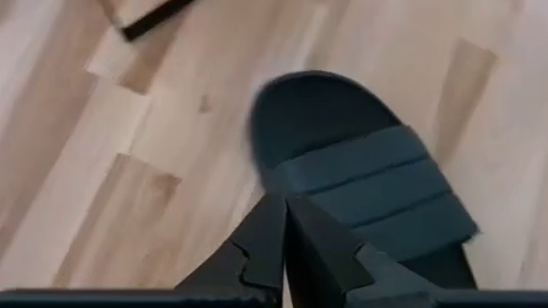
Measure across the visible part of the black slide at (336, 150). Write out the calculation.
Actual span ≈ 13.4 cm
Edges: (254, 105), (476, 228)
Span in the image = sqrt((476 - 254)^2 + (228 - 105)^2) = 254 px
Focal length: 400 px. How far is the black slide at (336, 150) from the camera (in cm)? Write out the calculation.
Depth = focal length * actual span / span in the image = 400 * 13.4 / 254 = 21.1 cm
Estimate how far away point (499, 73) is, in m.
0.28
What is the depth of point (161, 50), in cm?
26.8
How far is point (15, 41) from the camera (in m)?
0.26
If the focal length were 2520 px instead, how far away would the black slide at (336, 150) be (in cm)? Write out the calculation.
Depth = focal length * actual span / span in the image = 2520 * 13.4 / 254 = 132.9 cm
